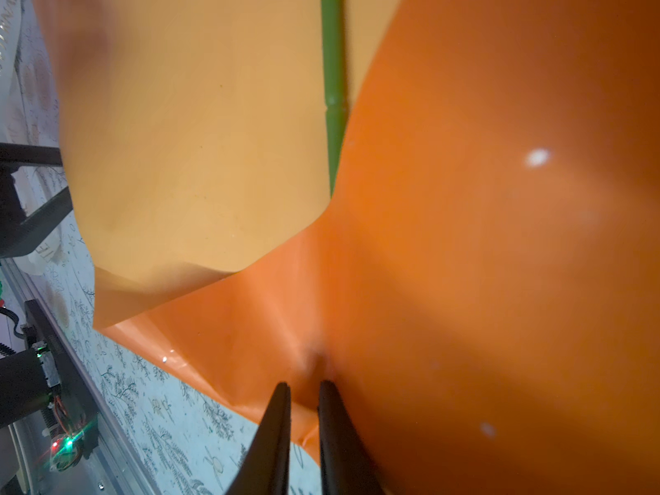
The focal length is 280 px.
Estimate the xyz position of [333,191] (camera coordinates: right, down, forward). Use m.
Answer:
(0.001, -0.015, 0.078)

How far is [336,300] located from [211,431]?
0.116 metres

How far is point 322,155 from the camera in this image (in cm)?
7.7

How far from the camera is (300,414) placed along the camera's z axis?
100 mm

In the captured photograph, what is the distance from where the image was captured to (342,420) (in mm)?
76

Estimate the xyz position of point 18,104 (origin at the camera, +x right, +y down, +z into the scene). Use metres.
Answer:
(-0.301, -0.129, 0.237)

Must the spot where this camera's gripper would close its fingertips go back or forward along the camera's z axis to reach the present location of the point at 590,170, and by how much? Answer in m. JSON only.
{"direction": "back", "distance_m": 0.040}

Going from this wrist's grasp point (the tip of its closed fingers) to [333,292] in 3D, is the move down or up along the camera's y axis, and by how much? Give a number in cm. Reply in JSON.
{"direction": "up", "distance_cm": 3.5}

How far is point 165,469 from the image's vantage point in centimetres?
18.7

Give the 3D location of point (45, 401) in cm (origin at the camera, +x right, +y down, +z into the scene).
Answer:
(-30.3, 15.3, 27.0)

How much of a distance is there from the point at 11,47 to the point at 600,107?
0.390 meters

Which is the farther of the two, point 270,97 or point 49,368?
point 49,368

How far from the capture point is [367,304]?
3.25 inches

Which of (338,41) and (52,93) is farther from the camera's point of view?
(52,93)

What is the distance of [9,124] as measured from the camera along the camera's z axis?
25.1 centimetres

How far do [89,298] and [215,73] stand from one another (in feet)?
0.754

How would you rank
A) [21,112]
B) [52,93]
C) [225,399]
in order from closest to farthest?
[225,399] < [52,93] < [21,112]

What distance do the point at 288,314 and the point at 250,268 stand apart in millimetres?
21

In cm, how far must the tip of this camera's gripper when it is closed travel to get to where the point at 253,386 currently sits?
2.4

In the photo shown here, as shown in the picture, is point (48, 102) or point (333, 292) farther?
point (48, 102)

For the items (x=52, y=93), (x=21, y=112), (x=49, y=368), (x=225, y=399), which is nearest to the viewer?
(x=225, y=399)

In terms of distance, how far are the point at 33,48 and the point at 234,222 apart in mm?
269

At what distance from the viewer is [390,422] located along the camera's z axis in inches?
3.36

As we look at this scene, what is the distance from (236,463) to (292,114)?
15.3cm

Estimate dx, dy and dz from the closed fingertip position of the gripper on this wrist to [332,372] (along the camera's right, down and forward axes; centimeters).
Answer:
(1.0, -0.9, -0.1)

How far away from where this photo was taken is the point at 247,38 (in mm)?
79

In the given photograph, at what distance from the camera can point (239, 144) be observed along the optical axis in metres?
0.087
